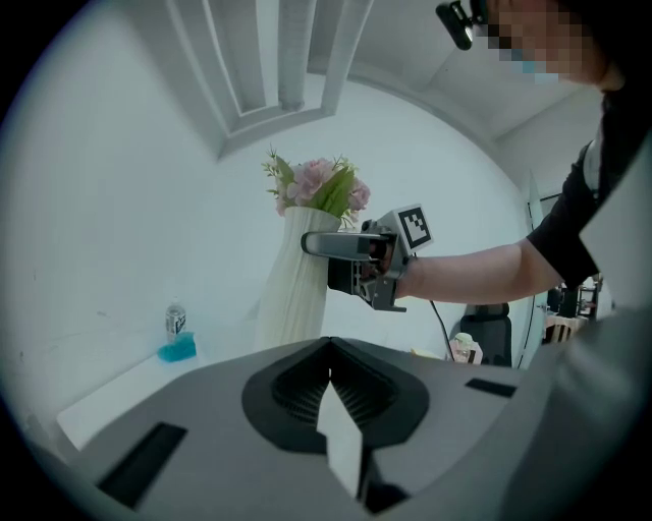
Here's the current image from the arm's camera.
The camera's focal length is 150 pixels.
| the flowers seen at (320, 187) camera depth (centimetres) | 16.6 |
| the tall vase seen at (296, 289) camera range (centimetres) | 18.2 |
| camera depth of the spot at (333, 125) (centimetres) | 67.8 |
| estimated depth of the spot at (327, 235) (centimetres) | 17.3 |
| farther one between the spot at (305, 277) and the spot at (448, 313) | spot at (448, 313) |
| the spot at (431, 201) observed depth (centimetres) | 73.5 |
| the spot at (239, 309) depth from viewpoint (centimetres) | 55.4 |
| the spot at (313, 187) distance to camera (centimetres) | 16.5 |
